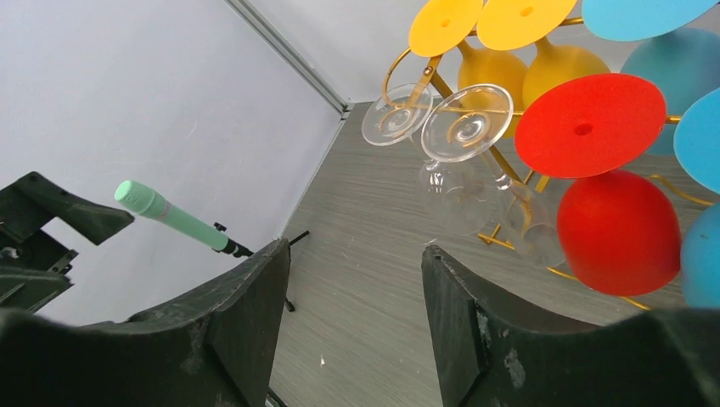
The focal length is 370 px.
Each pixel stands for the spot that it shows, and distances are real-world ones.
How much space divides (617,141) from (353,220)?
0.63 m

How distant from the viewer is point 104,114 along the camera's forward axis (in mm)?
711

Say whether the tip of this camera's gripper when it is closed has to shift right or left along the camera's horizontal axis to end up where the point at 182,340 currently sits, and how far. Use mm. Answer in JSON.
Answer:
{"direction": "left", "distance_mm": 26}

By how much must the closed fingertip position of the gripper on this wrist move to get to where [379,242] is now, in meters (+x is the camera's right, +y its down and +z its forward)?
(0.038, 0.057, 0.574)

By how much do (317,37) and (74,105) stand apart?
1.685ft

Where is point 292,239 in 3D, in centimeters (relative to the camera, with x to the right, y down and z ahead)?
(-17.2, 8.6, 90.6)

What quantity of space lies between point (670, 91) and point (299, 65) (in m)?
0.86

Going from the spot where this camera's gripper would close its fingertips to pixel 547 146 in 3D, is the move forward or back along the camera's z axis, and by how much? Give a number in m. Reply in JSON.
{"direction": "forward", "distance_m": 0.070}

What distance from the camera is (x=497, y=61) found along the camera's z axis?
1.217ft

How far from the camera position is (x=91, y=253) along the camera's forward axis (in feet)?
2.40

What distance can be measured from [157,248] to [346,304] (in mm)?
456

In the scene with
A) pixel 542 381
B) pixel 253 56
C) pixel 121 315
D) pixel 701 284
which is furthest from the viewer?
pixel 253 56

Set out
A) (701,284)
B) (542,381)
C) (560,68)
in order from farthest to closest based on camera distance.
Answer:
(560,68) > (701,284) > (542,381)

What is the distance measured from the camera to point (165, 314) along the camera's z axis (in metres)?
0.07

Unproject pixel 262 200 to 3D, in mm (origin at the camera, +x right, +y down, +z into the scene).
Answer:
(-265, -11, 981)

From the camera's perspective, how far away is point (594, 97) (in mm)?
215

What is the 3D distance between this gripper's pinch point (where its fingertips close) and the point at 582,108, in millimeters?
169

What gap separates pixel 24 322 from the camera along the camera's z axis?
0.04 metres

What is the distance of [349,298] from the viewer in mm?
700

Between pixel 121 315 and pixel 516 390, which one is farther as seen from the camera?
pixel 121 315

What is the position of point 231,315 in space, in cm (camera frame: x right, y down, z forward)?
(-2.9, 2.5, 8.0)

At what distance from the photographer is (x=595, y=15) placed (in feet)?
0.77

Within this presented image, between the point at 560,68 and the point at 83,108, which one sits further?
the point at 83,108

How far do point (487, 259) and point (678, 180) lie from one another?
261mm

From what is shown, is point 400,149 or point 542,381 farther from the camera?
point 400,149

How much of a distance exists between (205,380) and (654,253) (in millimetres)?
307

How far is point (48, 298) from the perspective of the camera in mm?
322
